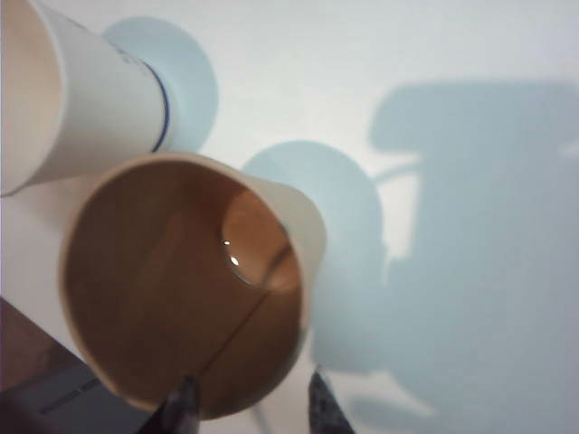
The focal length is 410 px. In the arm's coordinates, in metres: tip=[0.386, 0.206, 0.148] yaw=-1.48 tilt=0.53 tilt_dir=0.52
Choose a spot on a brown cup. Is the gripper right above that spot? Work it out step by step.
Brown cup: at (192, 255)
Spot straight below the gripper: (280, 343)
Error right in the image: about -0.055 m
Error up in the image: about 0.013 m
Image right, in the arm's axes = (cos(yaw), sin(yaw)) = (cos(-1.48), sin(-1.48)) = (0.091, -0.996)
Image up, in the arm's axes = (-sin(yaw), cos(yaw)) = (0.996, 0.091)
Move = error right * image right + error up * image up = -0.055 * (0.091, -0.996) + 0.013 * (0.996, 0.091) = (0.008, 0.056) m
Goal = tip + move = (0.386, 0.206) + (0.008, 0.056) = (0.394, 0.262) m
Distance to move = sqrt(0.008^2 + 0.056^2) = 0.057 m
Lined up (within 0.02 m)? 0.057 >= 0.02, so no
